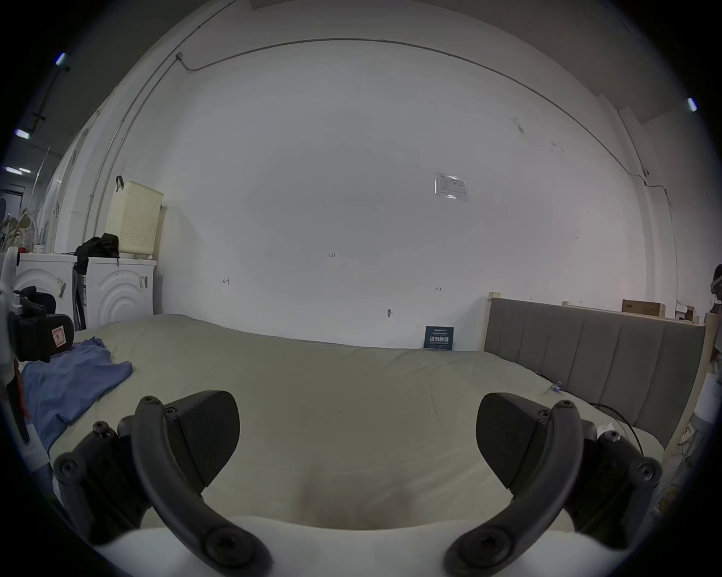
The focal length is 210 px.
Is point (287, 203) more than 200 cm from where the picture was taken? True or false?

False

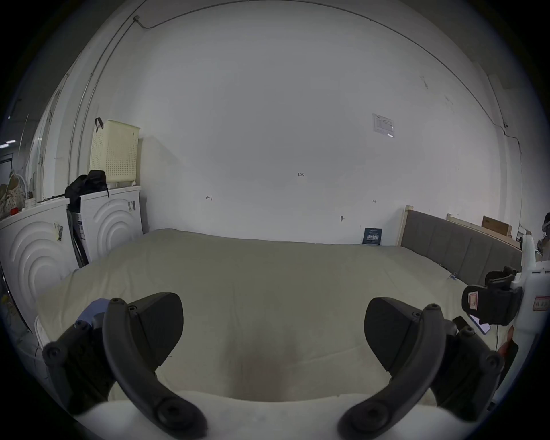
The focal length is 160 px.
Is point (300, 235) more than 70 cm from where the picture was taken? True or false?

True

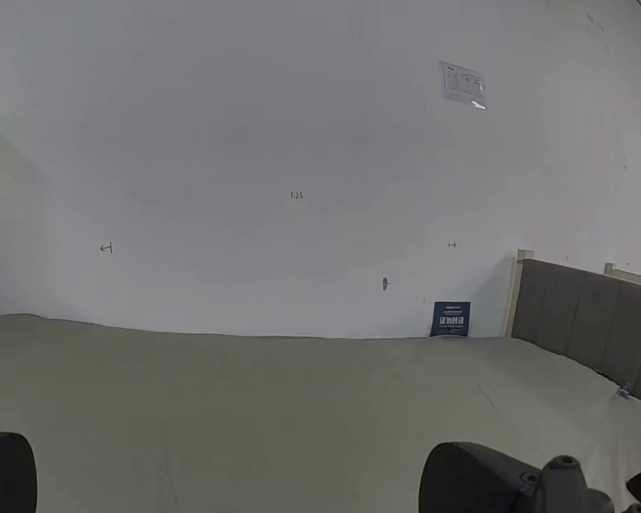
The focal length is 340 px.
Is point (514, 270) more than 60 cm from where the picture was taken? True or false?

True

